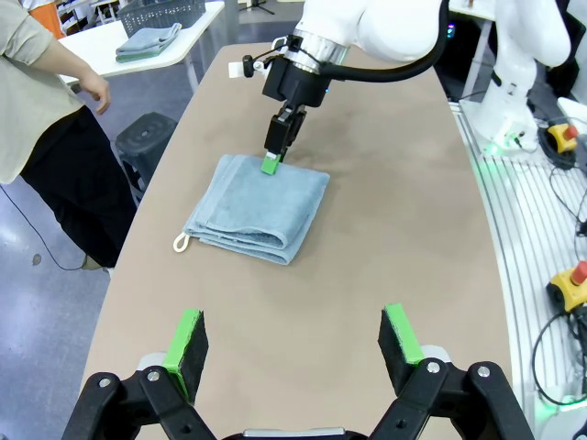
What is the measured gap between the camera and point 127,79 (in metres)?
2.541

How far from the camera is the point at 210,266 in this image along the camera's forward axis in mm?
474

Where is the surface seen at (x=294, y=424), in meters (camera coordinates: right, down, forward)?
(0.003, 0.235, 0.347)

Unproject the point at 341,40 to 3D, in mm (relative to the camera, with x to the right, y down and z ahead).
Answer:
(68, -259, 410)

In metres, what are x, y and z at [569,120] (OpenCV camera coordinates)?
(0.931, -0.358, 0.797)

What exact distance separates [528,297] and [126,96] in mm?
2862

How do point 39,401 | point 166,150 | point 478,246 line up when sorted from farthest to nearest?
1. point 39,401
2. point 166,150
3. point 478,246

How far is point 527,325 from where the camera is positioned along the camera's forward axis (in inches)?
20.26

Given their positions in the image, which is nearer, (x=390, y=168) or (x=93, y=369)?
(x=93, y=369)

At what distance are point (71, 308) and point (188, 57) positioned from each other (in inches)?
51.20

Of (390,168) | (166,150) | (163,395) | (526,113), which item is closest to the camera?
(163,395)

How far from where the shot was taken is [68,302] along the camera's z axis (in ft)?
4.571

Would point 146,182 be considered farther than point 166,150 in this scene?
Yes

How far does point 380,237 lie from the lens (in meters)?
0.486

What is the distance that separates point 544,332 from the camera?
19.65 inches

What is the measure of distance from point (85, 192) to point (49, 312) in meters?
0.954

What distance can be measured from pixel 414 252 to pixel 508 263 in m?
0.302

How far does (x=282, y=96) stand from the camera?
474 mm

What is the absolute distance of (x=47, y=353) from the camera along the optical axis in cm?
123.9

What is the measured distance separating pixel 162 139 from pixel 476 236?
4.281 feet

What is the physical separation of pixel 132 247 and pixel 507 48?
0.910 m

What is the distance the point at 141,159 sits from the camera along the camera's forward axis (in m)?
1.350

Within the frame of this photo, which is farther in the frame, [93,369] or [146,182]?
[146,182]
